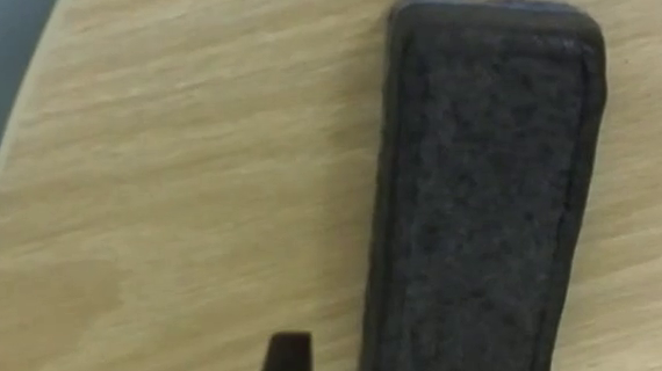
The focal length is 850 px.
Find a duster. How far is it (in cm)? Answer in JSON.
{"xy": [482, 238], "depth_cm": 21.4}
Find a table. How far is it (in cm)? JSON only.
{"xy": [174, 198], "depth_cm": 22.8}
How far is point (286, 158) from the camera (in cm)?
22.4
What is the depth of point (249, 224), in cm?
23.3
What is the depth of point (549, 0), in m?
0.21
